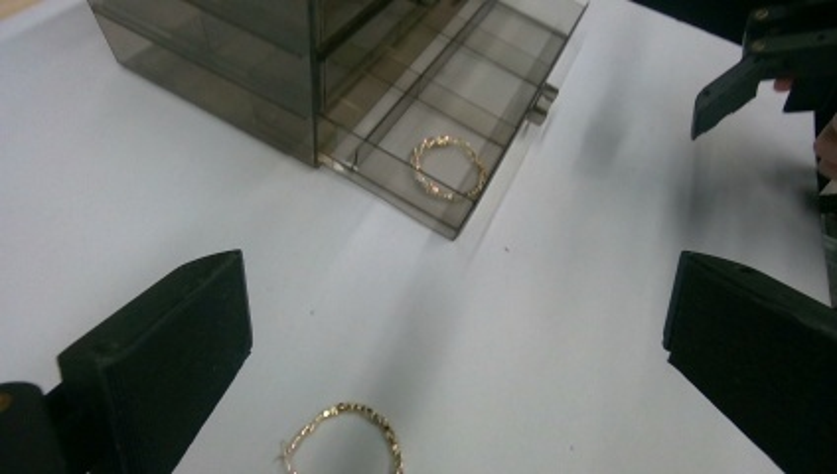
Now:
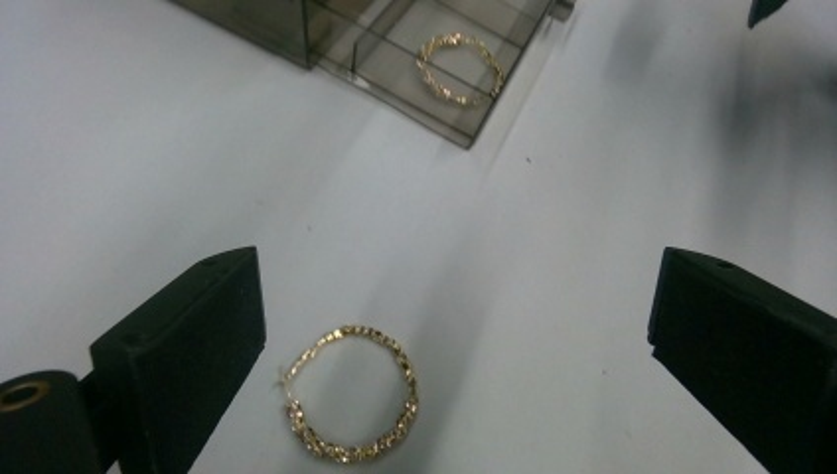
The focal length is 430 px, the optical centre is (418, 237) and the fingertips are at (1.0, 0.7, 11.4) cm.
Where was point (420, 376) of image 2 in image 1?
[405, 451]
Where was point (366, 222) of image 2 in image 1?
[361, 306]
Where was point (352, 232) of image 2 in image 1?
[349, 315]
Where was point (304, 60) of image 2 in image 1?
[312, 159]
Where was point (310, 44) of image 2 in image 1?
[318, 144]
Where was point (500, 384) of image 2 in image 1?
[477, 458]
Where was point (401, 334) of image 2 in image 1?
[390, 411]
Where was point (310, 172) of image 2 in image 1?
[314, 261]
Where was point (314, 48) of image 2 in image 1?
[321, 148]
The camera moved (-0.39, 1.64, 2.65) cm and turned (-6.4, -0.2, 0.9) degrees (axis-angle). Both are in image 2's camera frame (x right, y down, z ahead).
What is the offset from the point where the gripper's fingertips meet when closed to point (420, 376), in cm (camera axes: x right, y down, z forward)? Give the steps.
Match in image 1: (405, 451)
Lens distortion: small
With the camera's turn undone = (405, 451) rotated by (6.4, 0.2, -0.9) degrees = (410, 394)
Parallax in y = 394 - 376 = 18 px
Pixels from centre = 394 - 237 = 157 px
Depth = (focal length · move down - pixels from centre · move ahead) / parallax = (430 · 1.64 - 157 · 2.65) / 18 = (705.2 - 416.05) / 18 = 289.15 / 18 = 16.1 cm
Right of the camera = (x - centre x) · depth / focal length = (420 - 418) · 16.1 / 430 = 0.1 cm
Down from the camera = (y - centre y) · depth / focal length = (376 - 237) · 16.1 / 430 = 5.2 cm
From the fingertips = (right, down, depth) - fingertips = (0.1, 5.2, 16.1) - (1.0, 0.7, 11.4) = (-0.9, 4.5, 4.7) cm
Would the fingertips close on that exact spot? no
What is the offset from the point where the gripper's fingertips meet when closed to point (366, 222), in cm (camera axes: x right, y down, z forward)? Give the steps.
Match in image 1: (361, 306)
Lens distortion: small
With the camera's turn undone = (361, 306) rotated by (6.4, 0.2, -0.9) degrees = (364, 258)
Parallax in y = 258 - 222 = 36 px
Pixels from centre = 258 - 237 = 21 px
Depth = (focal length · move down - pixels from centre · move ahead) / parallax = (430 · 1.64 - 21 · 2.65) / 36 = (705.2 - 55.65) / 36 = 649.55 / 36 = 18.0 cm
Right of the camera = (x - centre x) · depth / focal length = (366 - 418) · 18.0 / 430 = -2.2 cm
Down from the camera = (y - centre y) · depth / focal length = (222 - 237) · 18.0 / 430 = -0.6 cm
From the fingertips = (right, down, depth) - fingertips = (-2.2, -0.6, 18.0) - (1.0, 0.7, 11.4) = (-3.2, -1.3, 6.6) cm
Would the fingertips close on that exact spot? no
